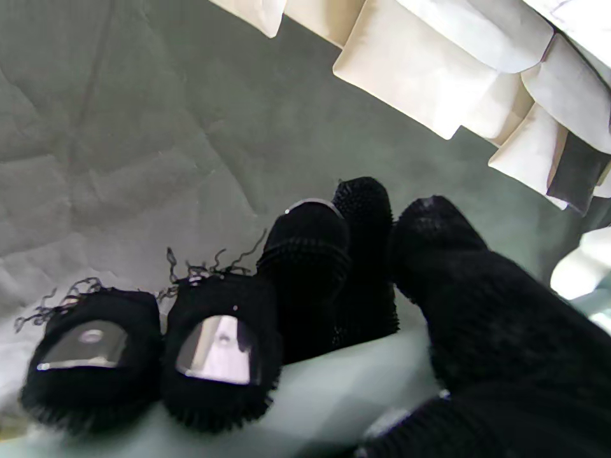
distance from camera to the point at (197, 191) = 23.4 in.
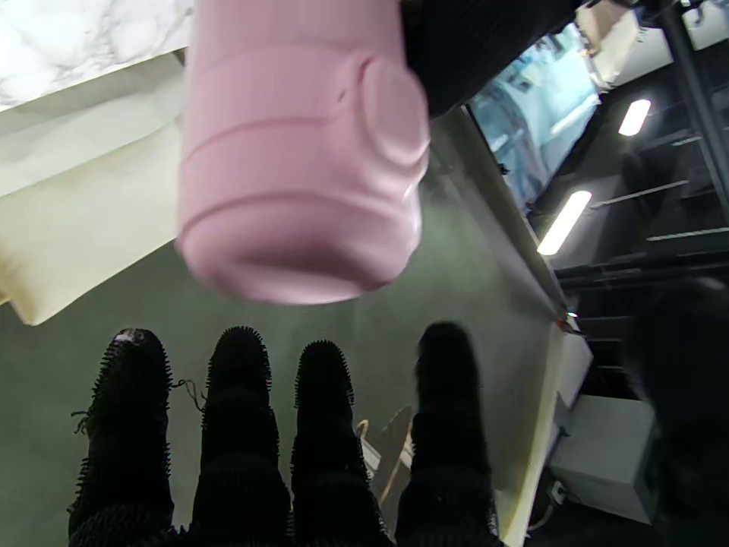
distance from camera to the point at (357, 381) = 30.6 in.
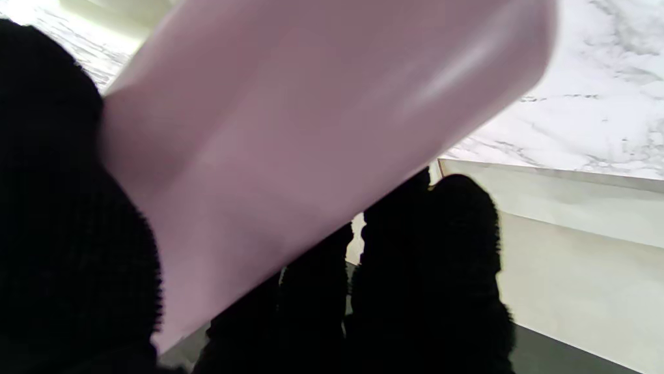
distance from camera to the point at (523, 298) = 19.4 in.
